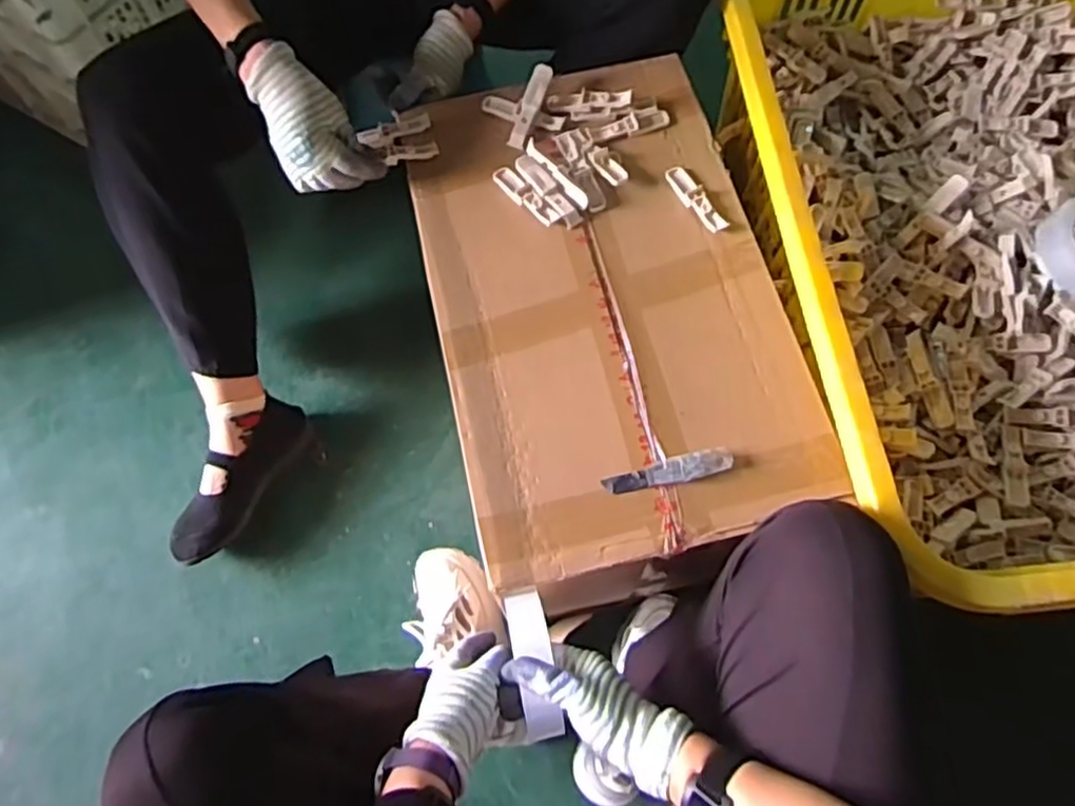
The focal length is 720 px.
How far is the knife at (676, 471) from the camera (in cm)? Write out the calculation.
Edge pixels: (603, 487), (734, 457)
True span parallel to the image plane ≈ 12.8 cm
Apparent span = √((734 − 603)² + (487 − 457)²) = 134 px
Depth = focal length × true span / apparent span = 720 × 12.8 / 134 = 68.8 cm
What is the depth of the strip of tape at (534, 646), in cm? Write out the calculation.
Edge pixels: (522, 591), (546, 740)
True span parallel to the image plane ≈ 13.3 cm
Apparent span = √((546 − 522)² + (740 − 591)²) = 151 px
Depth = focal length × true span / apparent span = 720 × 13.3 / 151 = 63.4 cm
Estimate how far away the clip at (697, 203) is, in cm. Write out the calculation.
Edge pixels: (672, 167), (719, 232)
True span parallel to the image plane ≈ 9.1 cm
Apparent span = √((719 − 672)² + (232 − 167)²) = 80 px
Depth = focal length × true span / apparent span = 720 × 9.1 / 80 = 81.9 cm
